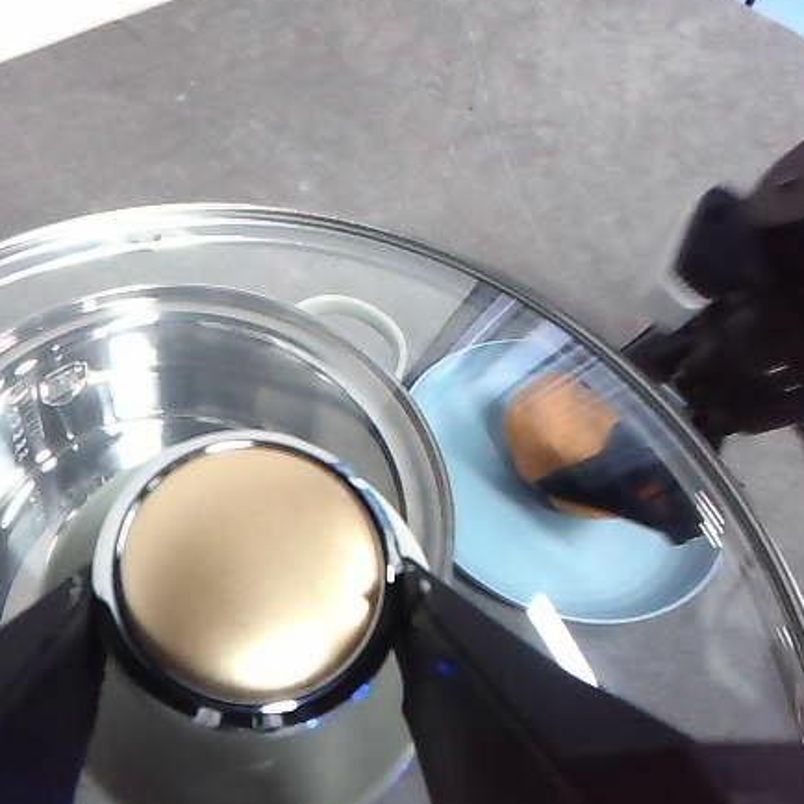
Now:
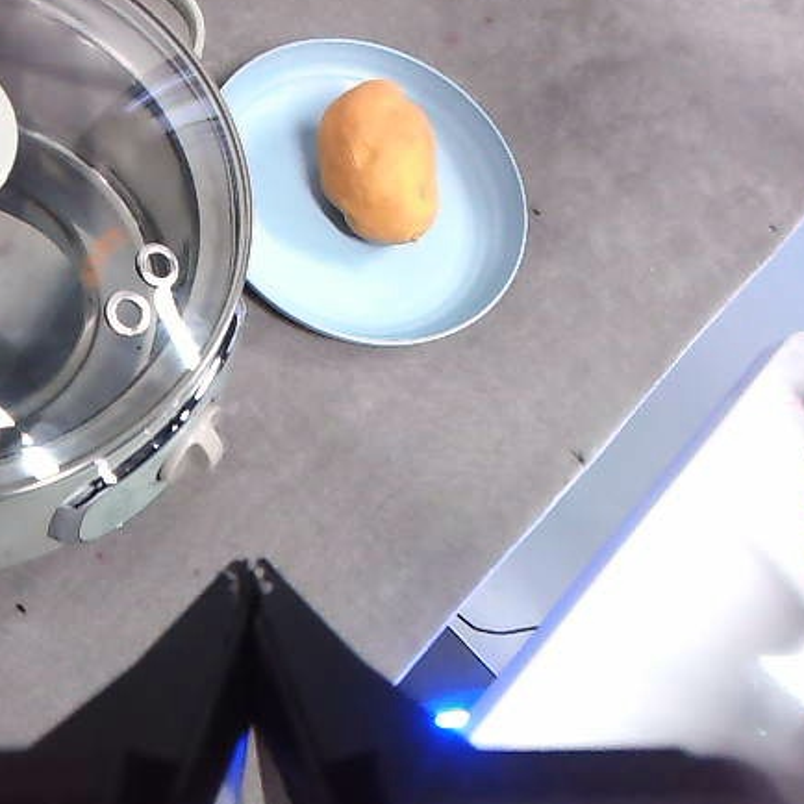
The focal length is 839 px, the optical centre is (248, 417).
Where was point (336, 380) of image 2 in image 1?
hidden
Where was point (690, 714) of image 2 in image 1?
out of view
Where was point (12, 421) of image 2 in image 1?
hidden
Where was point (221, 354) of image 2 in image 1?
hidden
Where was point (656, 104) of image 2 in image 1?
out of view
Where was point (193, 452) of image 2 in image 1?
hidden
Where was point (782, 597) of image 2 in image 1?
out of view
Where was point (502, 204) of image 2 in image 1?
hidden
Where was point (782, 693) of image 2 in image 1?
out of view
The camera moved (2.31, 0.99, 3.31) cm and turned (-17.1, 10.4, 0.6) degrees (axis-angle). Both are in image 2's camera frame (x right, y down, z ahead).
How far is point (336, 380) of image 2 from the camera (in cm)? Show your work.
Same point in image 1: hidden, so can't triangulate
Estimated depth: about 47.0 cm
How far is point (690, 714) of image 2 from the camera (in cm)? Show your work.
Same point in image 1: out of view, so can't triangulate
Estimated depth: about 44.3 cm
